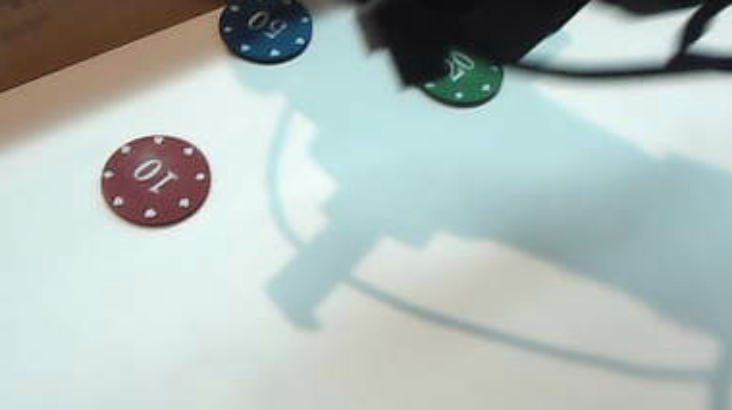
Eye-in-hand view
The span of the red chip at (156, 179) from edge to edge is 1.5 inches.
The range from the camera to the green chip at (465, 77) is 13.8 inches.
